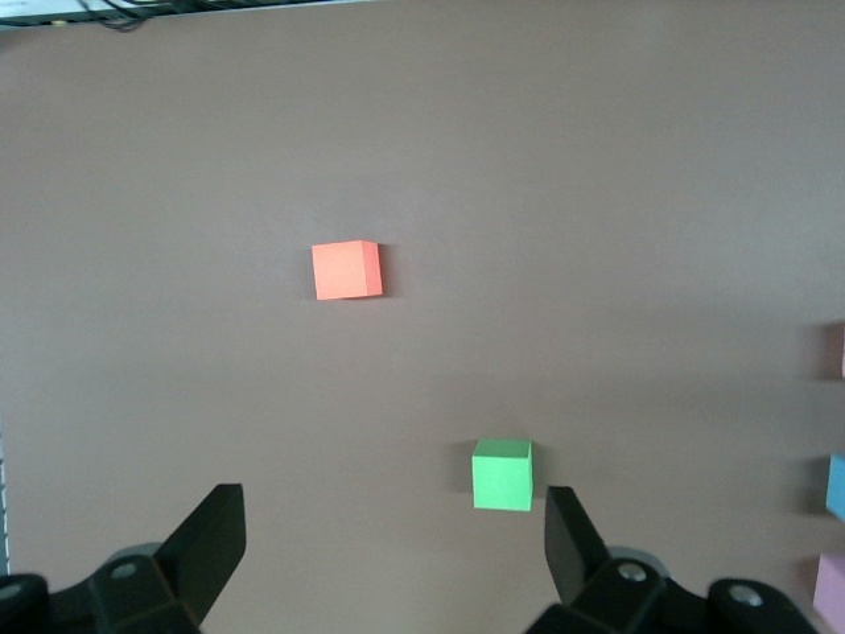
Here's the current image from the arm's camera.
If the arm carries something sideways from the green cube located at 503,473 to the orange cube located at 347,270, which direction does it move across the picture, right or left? left
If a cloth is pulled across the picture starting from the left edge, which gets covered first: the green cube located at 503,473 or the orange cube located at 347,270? the orange cube
